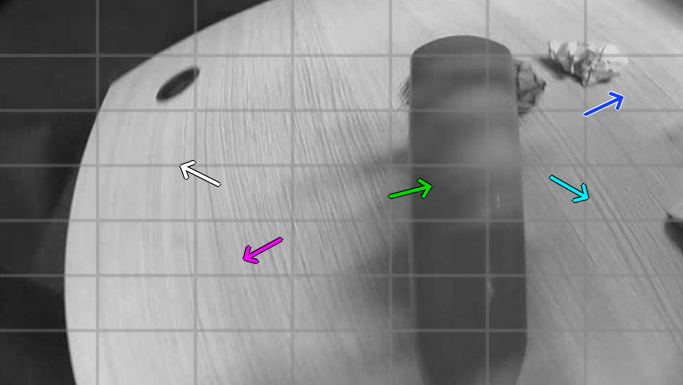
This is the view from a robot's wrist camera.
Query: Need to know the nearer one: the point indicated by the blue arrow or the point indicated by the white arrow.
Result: point indicated by the blue arrow
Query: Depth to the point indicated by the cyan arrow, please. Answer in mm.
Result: 203
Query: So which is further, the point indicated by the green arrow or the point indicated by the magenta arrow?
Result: point indicated by the magenta arrow
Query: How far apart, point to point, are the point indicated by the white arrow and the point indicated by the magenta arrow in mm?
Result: 131
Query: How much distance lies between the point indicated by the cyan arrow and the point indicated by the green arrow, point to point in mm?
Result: 153
